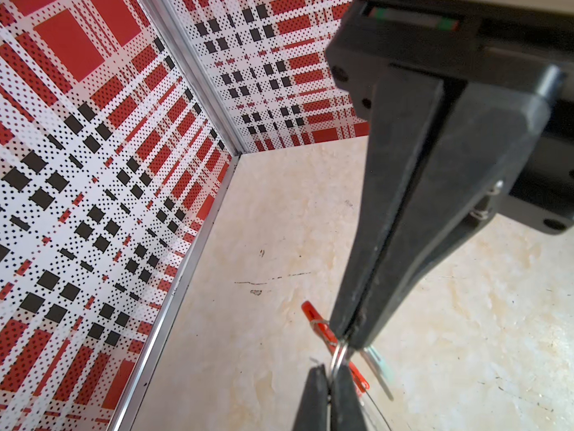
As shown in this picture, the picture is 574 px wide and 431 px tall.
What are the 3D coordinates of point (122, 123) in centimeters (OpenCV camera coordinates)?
(-28.2, -15.0, 54.6)

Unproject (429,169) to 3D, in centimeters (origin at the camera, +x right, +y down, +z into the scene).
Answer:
(3.9, -1.2, 7.2)

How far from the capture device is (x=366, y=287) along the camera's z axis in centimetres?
8.3

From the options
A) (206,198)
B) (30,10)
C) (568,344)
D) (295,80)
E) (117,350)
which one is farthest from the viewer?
(206,198)

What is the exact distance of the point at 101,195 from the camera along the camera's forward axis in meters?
0.508

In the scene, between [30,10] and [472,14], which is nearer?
[472,14]

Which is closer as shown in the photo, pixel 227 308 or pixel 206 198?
pixel 227 308

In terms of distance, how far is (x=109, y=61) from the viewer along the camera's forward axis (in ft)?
1.743

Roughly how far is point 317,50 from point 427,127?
615 mm

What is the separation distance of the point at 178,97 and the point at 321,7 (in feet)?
1.158

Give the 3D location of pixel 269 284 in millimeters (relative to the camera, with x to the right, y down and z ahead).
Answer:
(-27, 114, 499)

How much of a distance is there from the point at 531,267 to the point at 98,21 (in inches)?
30.04

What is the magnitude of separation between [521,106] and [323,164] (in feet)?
1.935

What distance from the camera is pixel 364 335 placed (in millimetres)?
82

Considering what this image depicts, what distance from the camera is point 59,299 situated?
1.463 ft

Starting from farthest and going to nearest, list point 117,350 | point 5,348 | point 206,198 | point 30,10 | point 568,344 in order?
point 206,198
point 117,350
point 30,10
point 5,348
point 568,344

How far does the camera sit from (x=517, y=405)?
27.3 centimetres

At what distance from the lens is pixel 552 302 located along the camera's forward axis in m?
0.314

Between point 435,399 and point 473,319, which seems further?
point 473,319

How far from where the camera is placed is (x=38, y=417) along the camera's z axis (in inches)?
16.25

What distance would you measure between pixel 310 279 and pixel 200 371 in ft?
0.702

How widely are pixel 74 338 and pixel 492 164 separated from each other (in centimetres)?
56.5

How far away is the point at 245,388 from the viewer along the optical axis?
407mm
